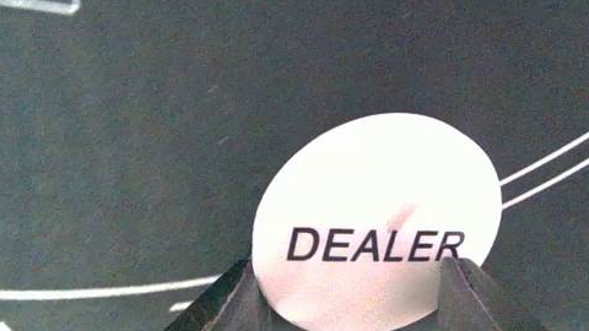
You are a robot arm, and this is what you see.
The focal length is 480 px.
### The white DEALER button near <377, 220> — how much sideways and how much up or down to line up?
About 0.4cm right and 1.6cm up.

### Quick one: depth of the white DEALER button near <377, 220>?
Roughly 8.8cm.

